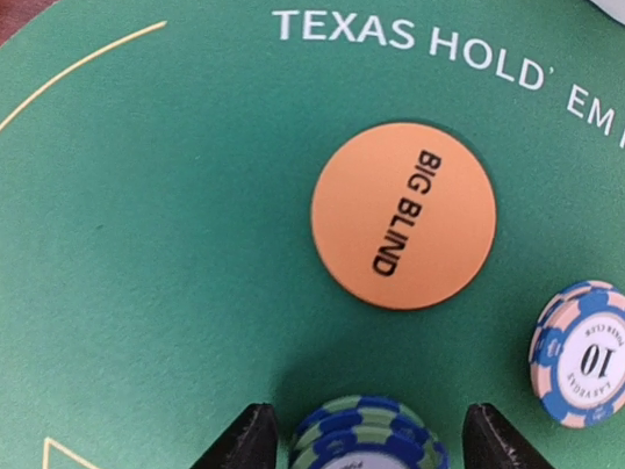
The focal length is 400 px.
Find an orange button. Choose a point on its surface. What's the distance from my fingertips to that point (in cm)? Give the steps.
Where the fingertips would meet: at (370, 427), depth ≈ 9.2 cm
Orange button: at (406, 213), depth ≈ 10.1 cm
Ahead = object depth − fingertip depth = 10.1 − 9.2 = 0.9 cm
Right of the fingertips ≈ 0.9 cm
Down from the fingertips ≈ -5.5 cm
Straight-line distance = √(ahead² + right² + down²) = √(0.9² + 0.9² + (-5.5)²) = 5.6 cm
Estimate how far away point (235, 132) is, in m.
0.103
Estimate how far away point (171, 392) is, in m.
0.095
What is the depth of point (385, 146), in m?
0.102
